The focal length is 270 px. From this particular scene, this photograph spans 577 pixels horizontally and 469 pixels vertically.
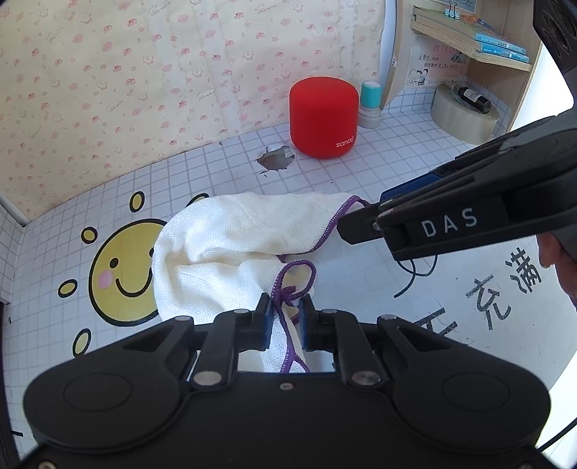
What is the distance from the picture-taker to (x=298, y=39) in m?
0.248

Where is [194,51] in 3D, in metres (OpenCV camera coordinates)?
(-0.098, -0.194, 0.223)

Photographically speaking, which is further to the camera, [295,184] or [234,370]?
[295,184]

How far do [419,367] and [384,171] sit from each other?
0.264 metres

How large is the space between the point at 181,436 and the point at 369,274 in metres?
0.203

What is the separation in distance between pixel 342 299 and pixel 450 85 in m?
0.379

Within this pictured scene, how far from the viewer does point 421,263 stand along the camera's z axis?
0.729 ft

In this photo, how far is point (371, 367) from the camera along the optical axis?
2.47 inches

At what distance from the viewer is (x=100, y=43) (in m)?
0.164

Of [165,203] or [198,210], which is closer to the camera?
[198,210]

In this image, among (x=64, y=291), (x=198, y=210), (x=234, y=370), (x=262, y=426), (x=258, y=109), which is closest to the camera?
(x=262, y=426)

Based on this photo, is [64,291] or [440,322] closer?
[440,322]

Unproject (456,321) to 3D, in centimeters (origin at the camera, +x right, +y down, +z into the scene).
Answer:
(14.4, 7.4, 18.9)

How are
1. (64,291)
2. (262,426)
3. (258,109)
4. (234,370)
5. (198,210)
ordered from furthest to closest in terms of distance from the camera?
(258,109)
(64,291)
(198,210)
(234,370)
(262,426)

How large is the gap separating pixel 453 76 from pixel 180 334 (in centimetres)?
49.4

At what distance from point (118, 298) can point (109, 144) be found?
193 mm

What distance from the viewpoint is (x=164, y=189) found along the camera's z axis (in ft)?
0.946

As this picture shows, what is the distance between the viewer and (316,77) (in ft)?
0.891

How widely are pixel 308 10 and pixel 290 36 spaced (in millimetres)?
39

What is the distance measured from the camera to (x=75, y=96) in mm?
195

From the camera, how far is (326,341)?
9.5 centimetres

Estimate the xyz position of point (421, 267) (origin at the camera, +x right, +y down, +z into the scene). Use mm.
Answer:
(121, 29, 220)

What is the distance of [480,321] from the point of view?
185 mm
